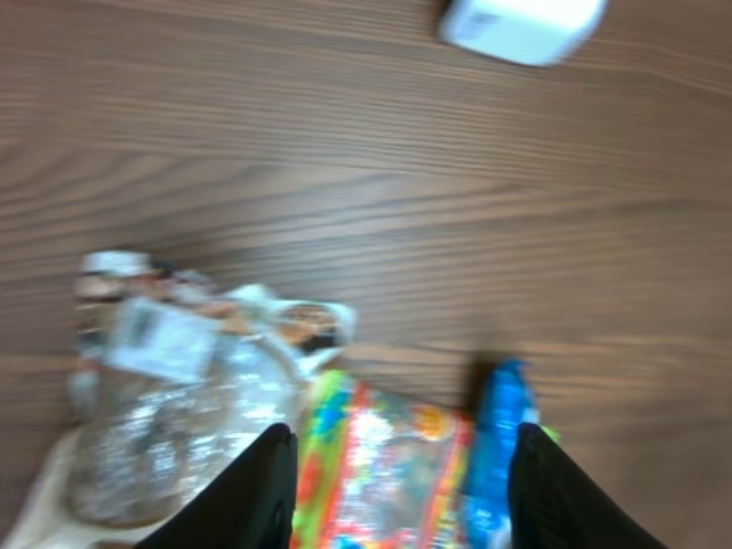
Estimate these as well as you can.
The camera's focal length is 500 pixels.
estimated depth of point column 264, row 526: 7.1 centimeters
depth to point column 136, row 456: 28.6 centimeters
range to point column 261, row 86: 33.1 centimeters
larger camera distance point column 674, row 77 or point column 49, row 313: point column 674, row 77
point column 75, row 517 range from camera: 28.7 centimeters
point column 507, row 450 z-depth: 32.0 centimeters
